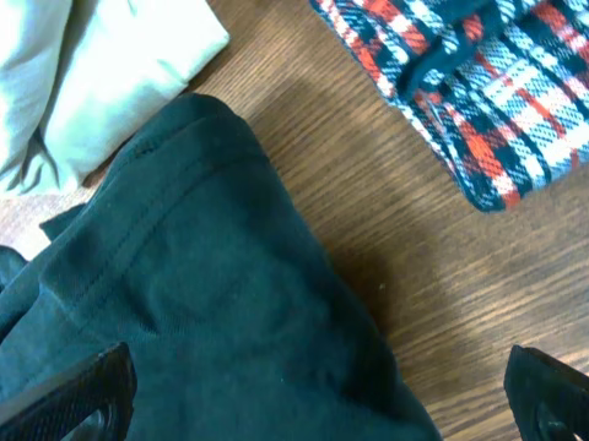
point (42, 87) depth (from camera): 18.4 centimeters
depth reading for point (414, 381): 15.4 centimeters
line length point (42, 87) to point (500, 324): 21.4 centimeters
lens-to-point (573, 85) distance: 10.0 centimeters
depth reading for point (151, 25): 19.2 centimeters
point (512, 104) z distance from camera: 10.6 centimeters
